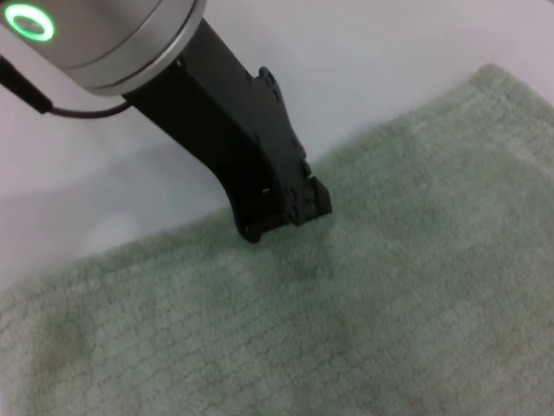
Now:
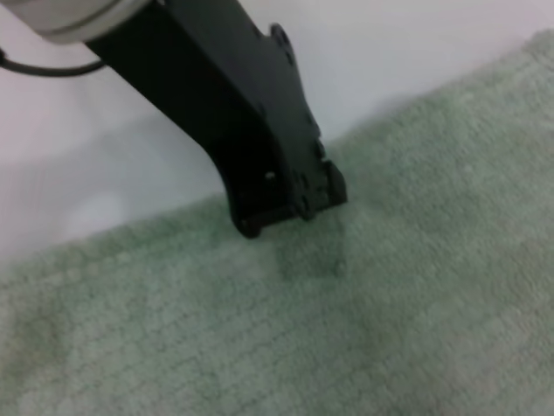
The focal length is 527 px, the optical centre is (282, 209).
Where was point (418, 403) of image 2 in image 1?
[385, 380]
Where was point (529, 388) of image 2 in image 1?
[477, 365]
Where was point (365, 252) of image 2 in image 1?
[340, 258]
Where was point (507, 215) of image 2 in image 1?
[457, 224]
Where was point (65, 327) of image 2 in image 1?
[89, 328]
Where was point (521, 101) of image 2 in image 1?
[468, 127]
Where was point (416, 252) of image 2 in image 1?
[382, 257]
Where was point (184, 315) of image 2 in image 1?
[189, 316]
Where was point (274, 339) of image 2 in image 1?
[265, 333]
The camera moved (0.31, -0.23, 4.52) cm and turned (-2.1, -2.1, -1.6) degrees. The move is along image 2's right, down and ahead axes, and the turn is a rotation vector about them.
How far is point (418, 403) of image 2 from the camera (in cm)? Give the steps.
In image 1: (385, 380)
Lens distortion: small
Without the rotation = (385, 380) rotated by (2.1, 2.1, 1.6) degrees = (399, 363)
Shift in y = 363 - 403 = -40 px
Pixels from centre = 363 - 209 = 154 px
Depth = (focal length * move down - pixels from centre * move ahead) / shift = (527 * (-0.23) - 154 * 4.52) / (-40) = (-121.21 - 696.08) / (-40) = -817.29 / (-40) = 20.4 cm
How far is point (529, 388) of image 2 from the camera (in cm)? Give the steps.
In image 1: (477, 365)
Lens distortion: small
Without the rotation = (477, 365) rotated by (2.1, 2.1, 1.6) degrees = (493, 352)
Shift in x = 493 - 529 = -36 px
Pixels from centre = 493 - 282 = 211 px
Depth = (focal length * move right - pixels from centre * move ahead) / shift = (527 * 0.31 - 211 * 4.52) / (-36) = (163.37 - 953.72) / (-36) = -790.35 / (-36) = 22.0 cm
